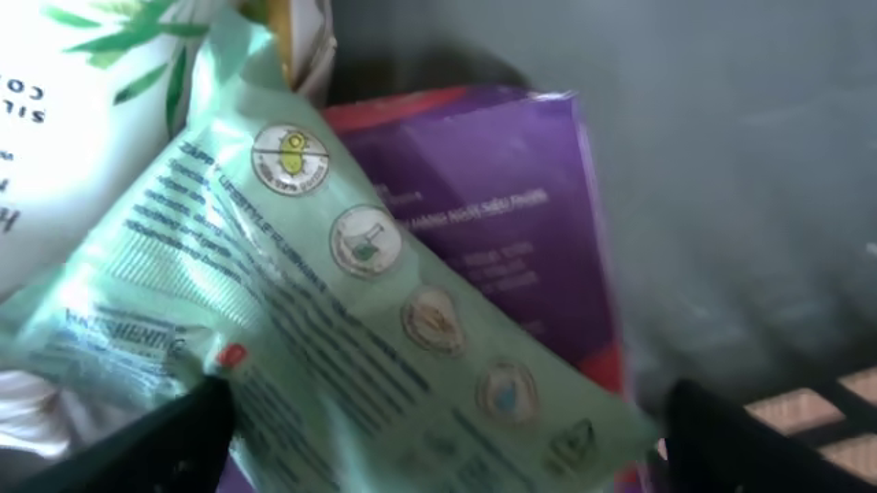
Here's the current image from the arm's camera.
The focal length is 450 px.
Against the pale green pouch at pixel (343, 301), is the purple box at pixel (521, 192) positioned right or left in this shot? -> right
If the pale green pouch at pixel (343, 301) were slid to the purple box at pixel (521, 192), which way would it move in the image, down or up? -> up
